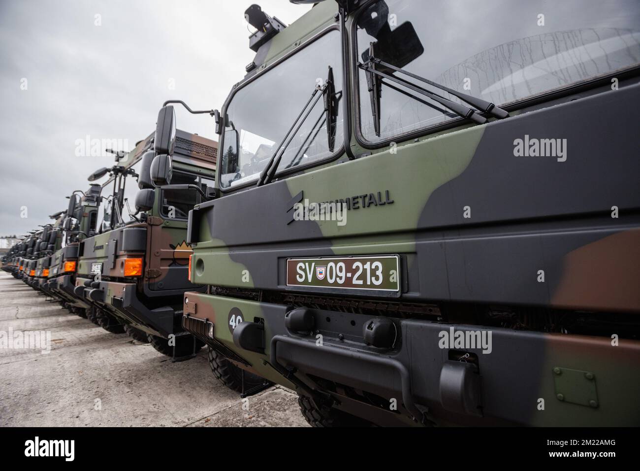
Input: So how far is the license plate @ 345,273 from the rheinmetall logo @ 334,206 in centimeters? Roughly is fine.
Output: Approximately 24 cm.
Input: Camera-wise, the rheinmetall logo @ 334,206 or the window glass @ 280,113, which is closer?
Output: The rheinmetall logo.
